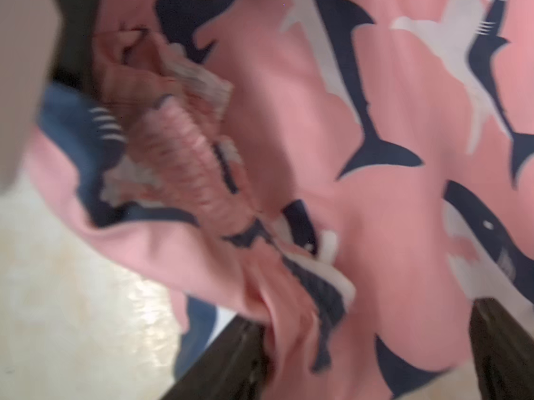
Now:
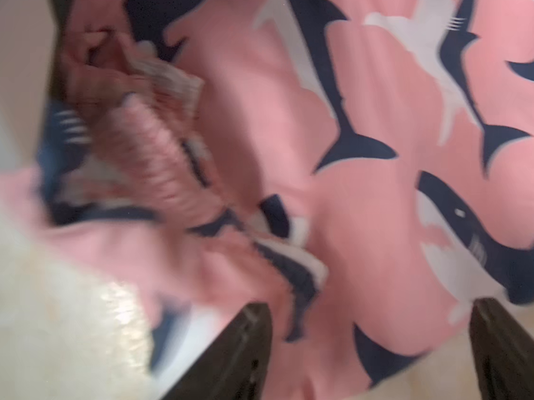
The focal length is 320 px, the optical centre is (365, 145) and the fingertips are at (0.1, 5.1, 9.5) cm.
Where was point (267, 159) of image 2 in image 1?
[291, 164]
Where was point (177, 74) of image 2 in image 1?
[209, 77]
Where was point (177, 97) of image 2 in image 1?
[208, 100]
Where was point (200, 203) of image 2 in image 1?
[233, 211]
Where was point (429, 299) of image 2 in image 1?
[454, 313]
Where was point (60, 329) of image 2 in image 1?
[89, 326]
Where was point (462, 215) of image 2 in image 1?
[491, 227]
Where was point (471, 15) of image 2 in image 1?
[501, 19]
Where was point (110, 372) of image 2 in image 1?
[135, 370]
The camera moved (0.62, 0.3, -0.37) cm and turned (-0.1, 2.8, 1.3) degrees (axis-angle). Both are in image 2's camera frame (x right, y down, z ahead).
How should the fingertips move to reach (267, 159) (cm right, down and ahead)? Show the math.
Same point in image 1: (291, 164)
Lens distortion: small
With the camera's turn undone = (291, 164) rotated by (0.1, -2.8, -1.3) degrees = (275, 166)
Parallax in x = 275 - 267 = 8 px, too small to triangulate
Depth ≈ 18.2 cm
Right of the camera = (x - centre x) * depth / focal length = (267 - 365) * 18.2 / 320 = -5.6 cm
Down from the camera = (y - centre y) * depth / focal length = (159 - 145) * 18.2 / 320 = 0.8 cm
From the fingertips = (right, down, depth) - fingertips = (-5.6, 0.8, 18.2) - (0.1, 5.1, 9.5) = (-5.7, -4.3, 8.7) cm
Between the fingers? no
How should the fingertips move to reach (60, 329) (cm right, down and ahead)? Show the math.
Same point in image 1: (89, 326)
Lens distortion: small
With the camera's turn undone = (89, 326) rotated by (0.1, -2.8, -1.3) degrees = (65, 340)
Parallax in y = 340 - 329 = 11 px
Pixels from centre = 340 - 145 = 195 px
Depth = (focal length * move down - pixels from centre * move ahead) / parallax = (320 * 0.3 - 195 * (-0.37)) / 11 = (96 - (-72.15)) / 11 = 168.15 / 11 = 15.3 cm
Right of the camera ≈ -14.7 cm
Down from the camera ≈ 8.2 cm
From the fingertips = (right, down, depth) - fingertips = (-14.7, 8.2, 15.3) - (0.1, 5.1, 9.5) = (-14.8, 3.1, 5.8) cm
Between the fingers? no
